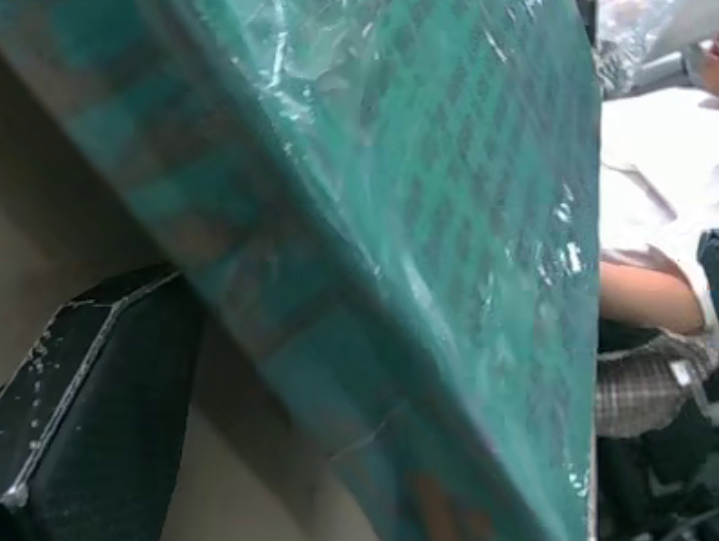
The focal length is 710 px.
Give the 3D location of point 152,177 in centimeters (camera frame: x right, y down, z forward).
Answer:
(-2.0, -0.9, 6.8)

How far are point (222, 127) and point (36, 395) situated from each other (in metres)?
0.030

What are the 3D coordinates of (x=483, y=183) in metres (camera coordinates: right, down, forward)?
(0.019, -0.014, 0.109)

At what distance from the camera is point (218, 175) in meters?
0.066

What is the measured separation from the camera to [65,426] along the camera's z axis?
64 mm

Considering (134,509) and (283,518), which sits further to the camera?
(283,518)

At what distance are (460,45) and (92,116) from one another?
0.069 metres

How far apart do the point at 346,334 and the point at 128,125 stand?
1.19 inches

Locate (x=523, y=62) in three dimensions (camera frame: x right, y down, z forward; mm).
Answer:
(35, -45, 149)

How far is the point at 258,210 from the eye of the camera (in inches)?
2.67

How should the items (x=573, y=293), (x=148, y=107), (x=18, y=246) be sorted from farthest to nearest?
(x=573, y=293)
(x=18, y=246)
(x=148, y=107)

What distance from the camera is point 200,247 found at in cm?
7.0

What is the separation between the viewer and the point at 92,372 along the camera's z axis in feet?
0.224

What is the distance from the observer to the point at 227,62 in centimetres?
6.2

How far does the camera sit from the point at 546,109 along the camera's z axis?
6.13 inches

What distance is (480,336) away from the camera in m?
0.088

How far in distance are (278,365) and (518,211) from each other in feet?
0.194

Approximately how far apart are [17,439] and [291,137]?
3.6 centimetres

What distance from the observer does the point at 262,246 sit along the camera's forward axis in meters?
0.070

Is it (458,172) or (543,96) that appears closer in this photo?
(458,172)

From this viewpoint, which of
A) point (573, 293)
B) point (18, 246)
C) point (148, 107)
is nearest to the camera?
point (148, 107)

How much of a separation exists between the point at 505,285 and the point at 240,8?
2.19 inches

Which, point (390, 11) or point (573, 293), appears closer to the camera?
point (390, 11)
